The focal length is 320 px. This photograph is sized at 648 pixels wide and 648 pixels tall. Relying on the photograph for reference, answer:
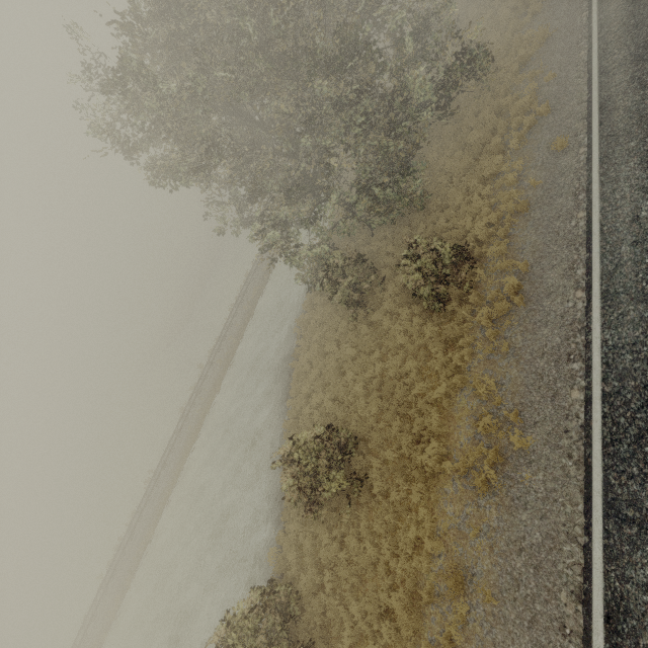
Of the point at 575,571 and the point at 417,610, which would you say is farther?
the point at 417,610

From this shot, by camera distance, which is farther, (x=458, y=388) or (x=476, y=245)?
(x=476, y=245)

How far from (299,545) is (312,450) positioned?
5441 millimetres

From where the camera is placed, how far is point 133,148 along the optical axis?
45.4ft

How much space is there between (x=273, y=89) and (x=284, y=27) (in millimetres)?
2518

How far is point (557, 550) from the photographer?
7.10 meters

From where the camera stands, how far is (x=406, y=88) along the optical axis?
49.0 ft

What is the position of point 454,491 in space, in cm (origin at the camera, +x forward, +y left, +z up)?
(939, -377, -486)

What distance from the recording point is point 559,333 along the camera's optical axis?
9.14 meters

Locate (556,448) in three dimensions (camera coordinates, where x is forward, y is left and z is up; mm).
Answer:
(7973, -5718, -3052)

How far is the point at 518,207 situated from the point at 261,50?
11.6m

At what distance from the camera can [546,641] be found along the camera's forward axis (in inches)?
260

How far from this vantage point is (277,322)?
2659 cm

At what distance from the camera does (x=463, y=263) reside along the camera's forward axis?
1325 cm

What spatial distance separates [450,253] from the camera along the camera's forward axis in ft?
40.1

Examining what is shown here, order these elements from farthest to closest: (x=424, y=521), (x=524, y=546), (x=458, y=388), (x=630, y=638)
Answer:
1. (x=458, y=388)
2. (x=424, y=521)
3. (x=524, y=546)
4. (x=630, y=638)

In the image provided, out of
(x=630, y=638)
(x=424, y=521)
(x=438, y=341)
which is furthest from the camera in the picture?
(x=438, y=341)

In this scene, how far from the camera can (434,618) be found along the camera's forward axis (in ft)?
27.2

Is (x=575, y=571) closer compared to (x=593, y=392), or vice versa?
(x=575, y=571)
